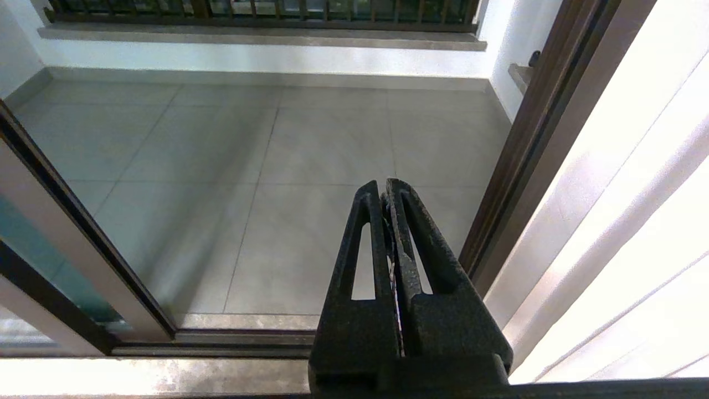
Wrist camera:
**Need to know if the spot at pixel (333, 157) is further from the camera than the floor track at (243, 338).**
Yep

